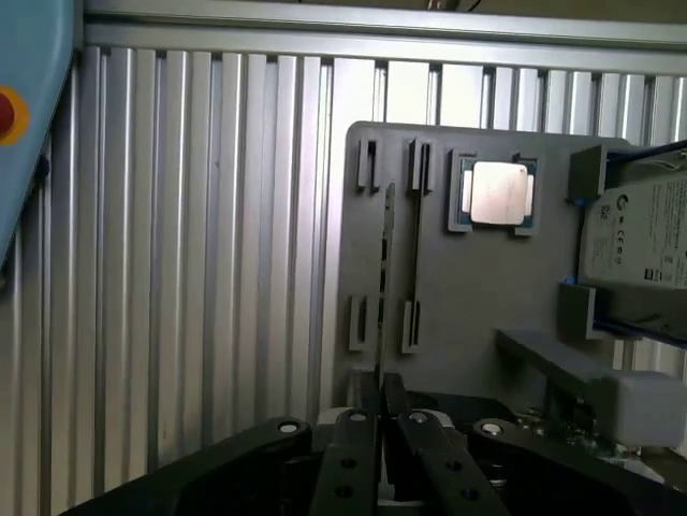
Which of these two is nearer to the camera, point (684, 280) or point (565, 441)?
point (684, 280)

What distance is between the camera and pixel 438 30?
1.002ft

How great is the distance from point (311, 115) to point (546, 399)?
0.271 m

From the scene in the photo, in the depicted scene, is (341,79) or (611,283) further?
(341,79)

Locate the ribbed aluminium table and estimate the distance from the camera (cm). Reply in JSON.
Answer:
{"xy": [193, 269], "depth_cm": 30.9}

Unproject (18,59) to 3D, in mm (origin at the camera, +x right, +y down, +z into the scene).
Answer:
(-201, -126, 260)

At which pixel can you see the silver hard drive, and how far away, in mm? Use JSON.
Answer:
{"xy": [645, 231], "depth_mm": 243}

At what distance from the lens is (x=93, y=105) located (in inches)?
11.99

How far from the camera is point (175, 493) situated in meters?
0.075

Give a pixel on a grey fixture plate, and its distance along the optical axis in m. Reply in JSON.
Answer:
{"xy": [462, 301], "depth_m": 0.310}

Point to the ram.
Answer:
[384,269]

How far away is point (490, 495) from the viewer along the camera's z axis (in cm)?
7.3

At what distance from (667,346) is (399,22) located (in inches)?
12.44

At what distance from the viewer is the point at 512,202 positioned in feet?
0.966

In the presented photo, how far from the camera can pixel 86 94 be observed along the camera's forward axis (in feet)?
0.997

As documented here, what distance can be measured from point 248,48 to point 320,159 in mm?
95

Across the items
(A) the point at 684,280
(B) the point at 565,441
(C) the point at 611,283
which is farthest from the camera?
(C) the point at 611,283

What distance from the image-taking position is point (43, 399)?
31.3 cm

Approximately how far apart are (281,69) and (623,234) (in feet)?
0.839

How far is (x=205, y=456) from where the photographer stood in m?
0.088

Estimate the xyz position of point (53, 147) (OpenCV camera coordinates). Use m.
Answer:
(-0.211, -0.084, 0.305)

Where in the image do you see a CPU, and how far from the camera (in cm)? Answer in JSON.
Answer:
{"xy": [499, 194], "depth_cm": 29.4}
